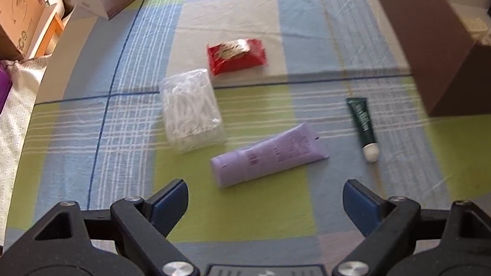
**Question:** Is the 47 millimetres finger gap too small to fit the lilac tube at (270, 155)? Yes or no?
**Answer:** No

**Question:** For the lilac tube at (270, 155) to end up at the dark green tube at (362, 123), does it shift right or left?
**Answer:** right

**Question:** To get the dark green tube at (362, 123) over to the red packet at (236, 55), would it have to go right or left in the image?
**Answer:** left

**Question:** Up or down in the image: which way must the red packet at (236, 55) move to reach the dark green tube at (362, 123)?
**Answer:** down

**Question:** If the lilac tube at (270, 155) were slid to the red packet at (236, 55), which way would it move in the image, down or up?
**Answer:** up

